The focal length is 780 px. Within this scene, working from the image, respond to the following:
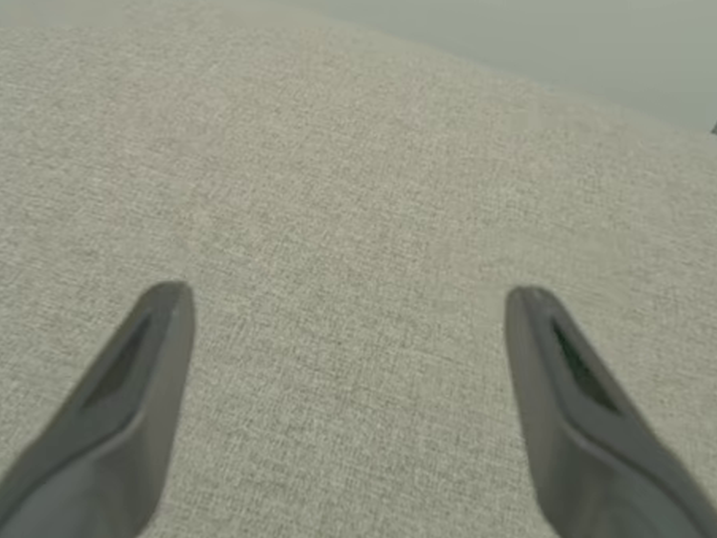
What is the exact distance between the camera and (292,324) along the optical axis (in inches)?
9.81

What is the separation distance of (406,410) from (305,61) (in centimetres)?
24.0

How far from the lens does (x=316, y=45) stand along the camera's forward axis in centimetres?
43.8

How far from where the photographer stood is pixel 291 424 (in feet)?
0.722

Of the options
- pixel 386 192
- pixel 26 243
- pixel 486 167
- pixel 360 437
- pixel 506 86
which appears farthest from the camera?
pixel 506 86

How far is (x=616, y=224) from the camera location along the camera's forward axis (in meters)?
0.334

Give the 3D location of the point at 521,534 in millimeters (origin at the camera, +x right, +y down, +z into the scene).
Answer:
(44, 71, 210)

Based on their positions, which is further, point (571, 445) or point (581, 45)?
point (581, 45)

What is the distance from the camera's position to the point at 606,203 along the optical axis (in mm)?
346

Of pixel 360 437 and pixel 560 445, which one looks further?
pixel 360 437

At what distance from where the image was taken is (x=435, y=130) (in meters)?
0.372

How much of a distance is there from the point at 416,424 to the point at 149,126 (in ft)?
0.584

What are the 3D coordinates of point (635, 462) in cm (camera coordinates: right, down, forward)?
(2.7, 1.9, 7.6)

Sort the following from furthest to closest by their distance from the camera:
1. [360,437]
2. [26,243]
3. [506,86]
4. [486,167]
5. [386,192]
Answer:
[506,86] > [486,167] > [386,192] > [26,243] > [360,437]

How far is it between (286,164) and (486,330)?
11.2 cm

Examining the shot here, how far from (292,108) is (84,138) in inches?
3.83

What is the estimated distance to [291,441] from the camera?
216 mm

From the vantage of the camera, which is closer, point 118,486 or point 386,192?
point 118,486

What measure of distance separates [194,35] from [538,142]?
19.2 centimetres

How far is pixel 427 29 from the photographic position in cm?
77.1

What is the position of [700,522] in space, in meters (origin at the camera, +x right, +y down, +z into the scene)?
(0.031, 0.023, 0.070)

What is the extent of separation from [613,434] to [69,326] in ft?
0.620

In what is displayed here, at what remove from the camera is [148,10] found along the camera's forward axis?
1.427 feet
